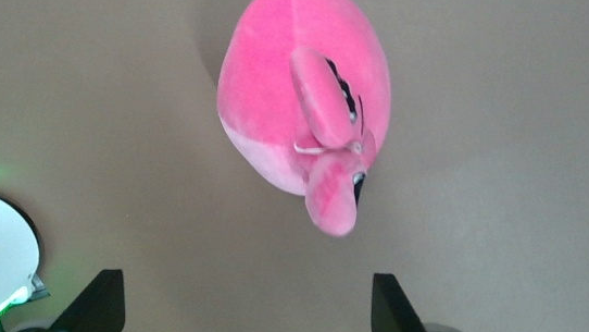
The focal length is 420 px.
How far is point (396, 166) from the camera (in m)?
0.445
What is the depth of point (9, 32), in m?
0.450
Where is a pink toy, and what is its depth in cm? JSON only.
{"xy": [304, 81], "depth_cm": 24.5}
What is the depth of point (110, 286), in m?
0.138
